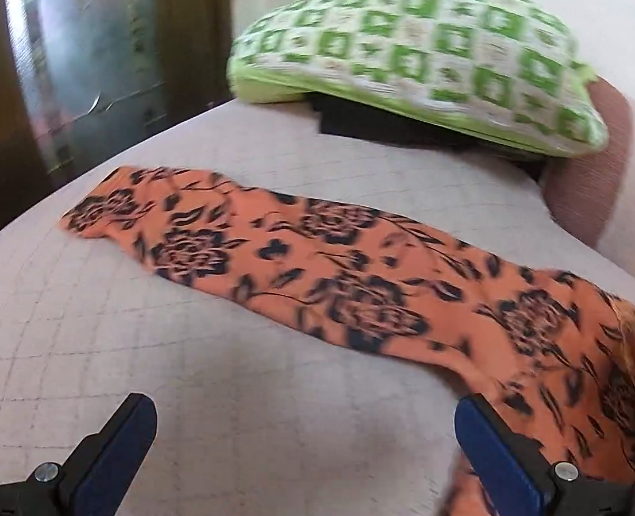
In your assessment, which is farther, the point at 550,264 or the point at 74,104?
the point at 74,104

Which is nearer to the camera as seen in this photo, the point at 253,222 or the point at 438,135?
the point at 253,222

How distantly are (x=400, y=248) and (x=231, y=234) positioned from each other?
133 mm

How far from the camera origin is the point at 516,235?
12.64 inches

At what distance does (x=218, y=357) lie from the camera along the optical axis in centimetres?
19.9

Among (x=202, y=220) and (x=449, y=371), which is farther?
(x=202, y=220)

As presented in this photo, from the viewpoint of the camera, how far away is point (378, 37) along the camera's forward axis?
330 millimetres

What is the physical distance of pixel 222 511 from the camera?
0.13m

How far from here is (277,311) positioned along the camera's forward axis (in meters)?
0.22

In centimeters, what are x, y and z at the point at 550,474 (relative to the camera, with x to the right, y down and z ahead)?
(5.7, 4.9, 5.9)

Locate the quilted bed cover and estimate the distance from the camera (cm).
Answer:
[75, 360], 18.4 cm

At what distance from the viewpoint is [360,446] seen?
0.539 ft

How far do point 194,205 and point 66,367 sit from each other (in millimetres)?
173

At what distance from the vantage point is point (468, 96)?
315 mm

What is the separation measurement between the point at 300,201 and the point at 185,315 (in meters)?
0.15

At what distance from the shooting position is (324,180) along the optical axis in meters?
0.35

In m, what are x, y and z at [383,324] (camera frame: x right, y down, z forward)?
(0.042, 0.041, 0.218)

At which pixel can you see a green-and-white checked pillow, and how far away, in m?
(420, 56), 0.316 m

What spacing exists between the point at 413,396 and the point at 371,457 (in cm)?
4.6
